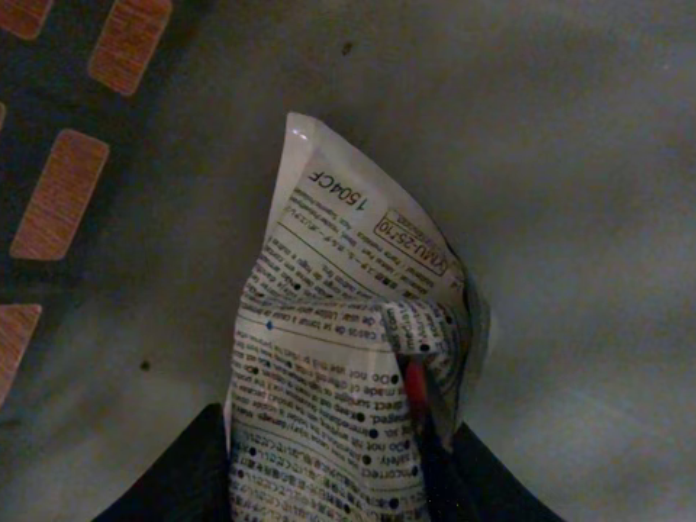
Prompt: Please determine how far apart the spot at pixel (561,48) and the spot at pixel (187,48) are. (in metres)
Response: 0.078 metres

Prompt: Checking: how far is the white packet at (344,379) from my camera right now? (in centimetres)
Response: 7.5 centimetres

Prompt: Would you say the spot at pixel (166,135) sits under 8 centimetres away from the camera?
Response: nope

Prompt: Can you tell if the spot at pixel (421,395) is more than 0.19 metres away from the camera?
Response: nope

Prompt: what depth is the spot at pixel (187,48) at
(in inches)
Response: 4.0 inches

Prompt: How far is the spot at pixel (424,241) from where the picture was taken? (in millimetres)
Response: 90 millimetres

